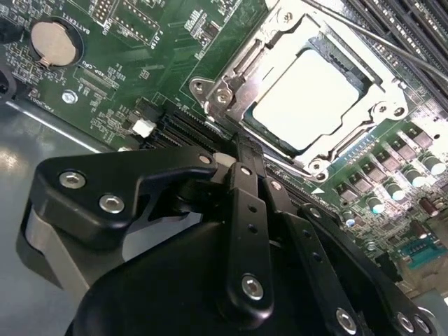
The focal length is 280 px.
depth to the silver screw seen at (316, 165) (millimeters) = 168
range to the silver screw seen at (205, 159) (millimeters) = 117
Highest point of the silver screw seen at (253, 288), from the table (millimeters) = 100
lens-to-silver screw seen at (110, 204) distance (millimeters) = 73
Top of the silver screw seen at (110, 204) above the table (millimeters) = 82
